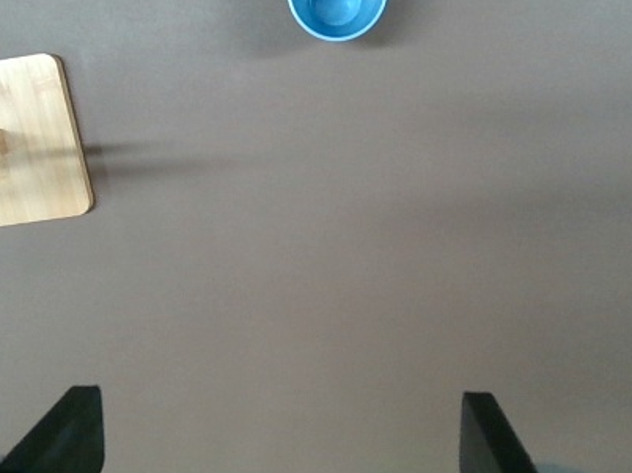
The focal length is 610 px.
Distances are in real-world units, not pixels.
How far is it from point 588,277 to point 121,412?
0.52 meters

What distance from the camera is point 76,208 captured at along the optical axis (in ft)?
1.99

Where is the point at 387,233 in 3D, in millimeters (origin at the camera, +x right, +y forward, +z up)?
(72, 617, 4)

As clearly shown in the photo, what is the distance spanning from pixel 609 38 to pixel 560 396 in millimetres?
376

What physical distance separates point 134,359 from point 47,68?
1.021 ft

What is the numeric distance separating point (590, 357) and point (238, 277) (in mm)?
383

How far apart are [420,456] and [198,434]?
0.25 metres

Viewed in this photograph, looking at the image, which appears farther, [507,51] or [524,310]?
[524,310]

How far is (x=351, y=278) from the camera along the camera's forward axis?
2.074ft

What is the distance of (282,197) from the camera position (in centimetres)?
60.8

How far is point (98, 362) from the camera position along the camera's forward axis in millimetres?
665

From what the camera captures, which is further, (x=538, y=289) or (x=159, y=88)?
(x=538, y=289)

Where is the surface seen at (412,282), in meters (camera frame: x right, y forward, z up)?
(0.100, 0.632, -0.046)

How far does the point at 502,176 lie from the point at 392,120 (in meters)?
0.12

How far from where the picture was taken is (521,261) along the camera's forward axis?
62.3 cm

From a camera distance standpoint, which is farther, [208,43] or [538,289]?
[538,289]

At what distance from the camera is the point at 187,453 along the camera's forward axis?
0.70 metres

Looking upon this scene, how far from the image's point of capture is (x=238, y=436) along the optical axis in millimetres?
689

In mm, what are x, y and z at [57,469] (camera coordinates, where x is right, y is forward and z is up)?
(-54, 131, -49)

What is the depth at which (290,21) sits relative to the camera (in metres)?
0.56

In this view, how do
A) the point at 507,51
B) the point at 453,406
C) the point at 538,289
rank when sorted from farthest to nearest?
1. the point at 453,406
2. the point at 538,289
3. the point at 507,51

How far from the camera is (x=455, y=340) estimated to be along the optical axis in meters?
0.65

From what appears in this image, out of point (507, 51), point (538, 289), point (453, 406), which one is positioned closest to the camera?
point (507, 51)
